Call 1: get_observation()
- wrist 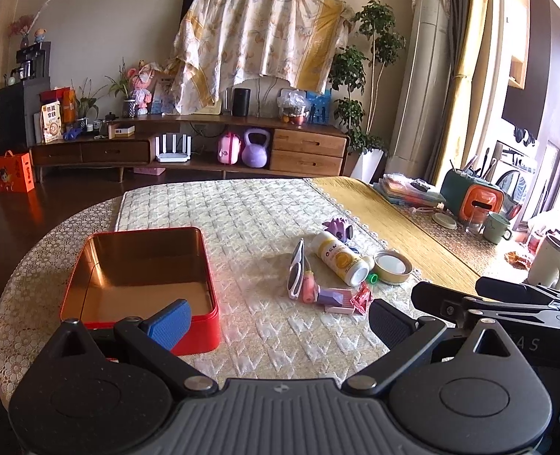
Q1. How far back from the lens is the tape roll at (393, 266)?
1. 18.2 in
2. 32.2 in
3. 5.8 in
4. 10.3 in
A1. 1

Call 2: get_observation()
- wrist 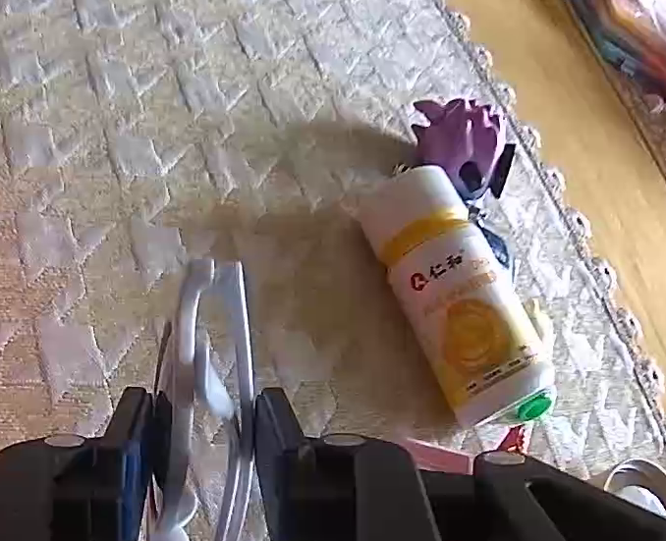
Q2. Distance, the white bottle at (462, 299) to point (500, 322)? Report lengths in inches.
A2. 0.7 in.

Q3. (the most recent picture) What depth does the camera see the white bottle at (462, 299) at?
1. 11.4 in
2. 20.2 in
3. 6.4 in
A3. 1

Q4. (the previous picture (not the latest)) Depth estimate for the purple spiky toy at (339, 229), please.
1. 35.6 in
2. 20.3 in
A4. 2

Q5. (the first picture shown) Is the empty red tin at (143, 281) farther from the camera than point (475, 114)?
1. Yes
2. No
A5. 2

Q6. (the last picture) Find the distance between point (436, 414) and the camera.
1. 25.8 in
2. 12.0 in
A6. 2

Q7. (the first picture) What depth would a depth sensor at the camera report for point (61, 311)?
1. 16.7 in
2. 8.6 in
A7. 2

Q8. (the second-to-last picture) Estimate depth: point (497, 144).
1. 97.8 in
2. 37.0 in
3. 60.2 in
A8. 3

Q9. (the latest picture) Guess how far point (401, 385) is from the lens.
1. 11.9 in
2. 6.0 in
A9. 1

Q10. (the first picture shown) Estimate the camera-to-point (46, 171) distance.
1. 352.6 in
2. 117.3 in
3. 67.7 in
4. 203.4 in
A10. 3

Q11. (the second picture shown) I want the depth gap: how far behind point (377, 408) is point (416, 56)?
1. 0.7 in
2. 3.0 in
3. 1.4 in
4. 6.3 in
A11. 4

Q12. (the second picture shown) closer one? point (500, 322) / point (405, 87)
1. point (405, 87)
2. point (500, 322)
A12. 2

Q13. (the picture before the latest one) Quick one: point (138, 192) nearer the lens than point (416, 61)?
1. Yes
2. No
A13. 1

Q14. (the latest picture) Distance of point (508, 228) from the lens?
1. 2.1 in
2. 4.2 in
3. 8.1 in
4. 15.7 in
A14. 4

